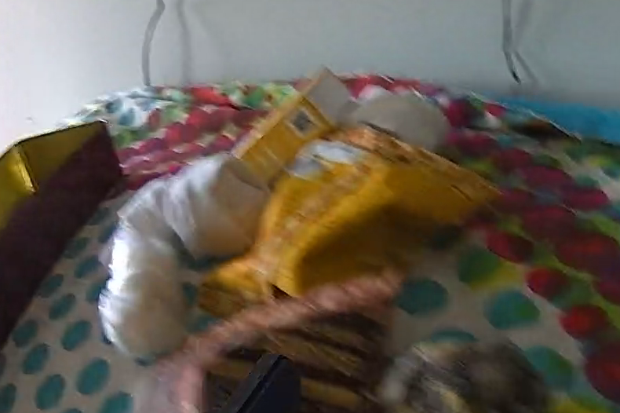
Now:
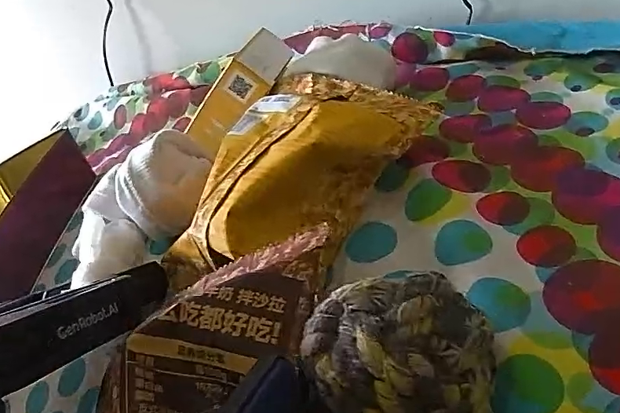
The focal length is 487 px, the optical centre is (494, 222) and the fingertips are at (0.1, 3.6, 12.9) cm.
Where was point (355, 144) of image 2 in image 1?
[420, 208]
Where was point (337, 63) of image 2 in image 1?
[397, 121]
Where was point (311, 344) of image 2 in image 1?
[396, 393]
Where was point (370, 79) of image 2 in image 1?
[426, 141]
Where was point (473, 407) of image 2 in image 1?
out of view
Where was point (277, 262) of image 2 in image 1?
[352, 306]
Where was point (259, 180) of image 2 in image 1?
[331, 229]
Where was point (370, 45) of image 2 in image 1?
[427, 106]
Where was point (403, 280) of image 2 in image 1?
[487, 349]
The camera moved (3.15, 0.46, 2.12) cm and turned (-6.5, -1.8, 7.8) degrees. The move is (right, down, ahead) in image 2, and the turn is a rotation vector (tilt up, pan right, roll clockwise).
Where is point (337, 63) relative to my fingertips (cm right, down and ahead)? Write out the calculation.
Match in image 1: (397, 121)
Lens distortion: too large to triangulate
Depth by eye ≈ 26.3 cm
Right of the camera ≈ -9.1 cm
Down from the camera ≈ -9.2 cm
Offset = (right, down, depth) - fingertips = (-9.1, -9.2, 26.3) - (0.1, 3.6, 12.9) = (-9.2, -12.8, 13.4) cm
Between the fingers? no
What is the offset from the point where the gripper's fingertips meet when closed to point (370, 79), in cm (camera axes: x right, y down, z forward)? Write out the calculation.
Match in image 1: (426, 141)
Lens distortion: too large to triangulate
Depth by eye ≈ 27.7 cm
Right of the camera ≈ -7.5 cm
Down from the camera ≈ -8.6 cm
Offset = (right, down, depth) - fingertips = (-7.5, -8.6, 27.7) - (0.1, 3.6, 12.9) = (-7.6, -12.2, 14.8) cm
Between the fingers? no
